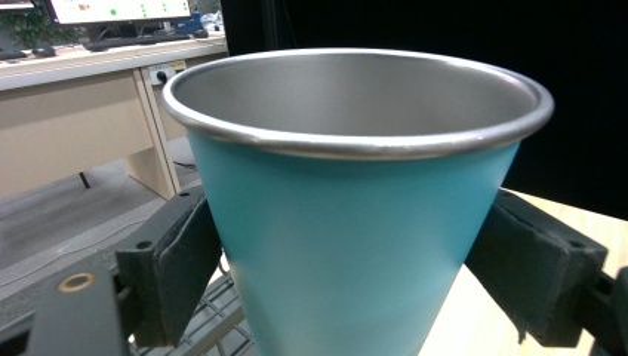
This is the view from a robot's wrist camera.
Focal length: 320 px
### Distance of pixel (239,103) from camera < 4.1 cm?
No

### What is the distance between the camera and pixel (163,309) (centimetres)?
Depth: 6.8 cm.

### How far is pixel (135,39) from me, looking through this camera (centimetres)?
I'd estimate 153.7 cm.

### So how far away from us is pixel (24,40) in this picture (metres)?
2.622 m or so.

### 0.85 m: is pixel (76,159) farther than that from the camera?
Yes

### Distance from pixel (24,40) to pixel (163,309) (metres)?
Looks like 3.647 m.

